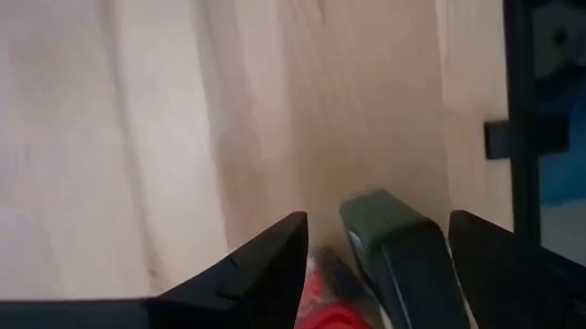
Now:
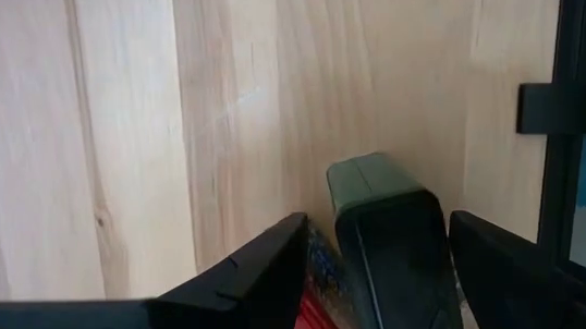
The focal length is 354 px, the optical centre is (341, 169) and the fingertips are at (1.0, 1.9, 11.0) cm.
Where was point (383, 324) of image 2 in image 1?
[411, 322]
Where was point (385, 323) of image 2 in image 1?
[412, 321]
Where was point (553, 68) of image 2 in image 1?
[508, 104]
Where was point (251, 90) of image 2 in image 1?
[271, 149]
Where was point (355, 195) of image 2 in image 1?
[377, 229]
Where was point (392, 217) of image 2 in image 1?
[409, 242]
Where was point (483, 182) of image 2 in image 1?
[465, 201]
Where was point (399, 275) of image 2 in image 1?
[419, 284]
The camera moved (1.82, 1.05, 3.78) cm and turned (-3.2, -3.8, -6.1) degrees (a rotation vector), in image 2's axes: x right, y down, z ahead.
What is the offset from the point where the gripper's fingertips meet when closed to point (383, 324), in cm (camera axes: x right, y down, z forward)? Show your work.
In image 1: (411, 322)
Lens distortion: small
Without the rotation = (411, 322) rotated by (3.2, 3.8, 6.1) degrees = (418, 309)
Parallax in x = 418 - 383 = 35 px
Pixels from centre = 418 - 341 = 77 px
Depth = (focal length · move right - pixels from centre · move ahead) / parallax = (354 · 1.82 - 77 · 3.78) / 35 = (644.28 - 291.06) / 35 = 353.22 / 35 = 10.1 cm
Right of the camera = (x - centre x) · depth / focal length = (383 - 341) · 10.1 / 354 = 1.2 cm
Down from the camera = (y - centre y) · depth / focal length = (324 - 169) · 10.1 / 354 = 4.4 cm
Offset = (right, down, depth) - fingertips = (1.2, 4.4, 10.1) - (1.0, 1.9, 11.0) = (0.2, 2.5, -0.9) cm
Would closing now pinch that exact spot? no
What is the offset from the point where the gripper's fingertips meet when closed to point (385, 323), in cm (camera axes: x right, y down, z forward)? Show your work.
In image 1: (412, 321)
Lens distortion: small
Without the rotation = (412, 321) rotated by (3.2, 3.8, 6.1) degrees = (419, 308)
Parallax in x = 419 - 385 = 34 px
Pixels from centre = 419 - 341 = 78 px
Depth = (focal length · move right - pixels from centre · move ahead) / parallax = (354 · 1.82 - 78 · 3.78) / 34 = (644.28 - 294.84) / 34 = 349.44 / 34 = 10.3 cm
Right of the camera = (x - centre x) · depth / focal length = (385 - 341) · 10.3 / 354 = 1.3 cm
Down from the camera = (y - centre y) · depth / focal length = (323 - 169) · 10.3 / 354 = 4.5 cm
Offset = (right, down, depth) - fingertips = (1.3, 4.5, 10.3) - (1.0, 1.9, 11.0) = (0.3, 2.6, -0.7) cm
Would closing now pinch that exact spot? no
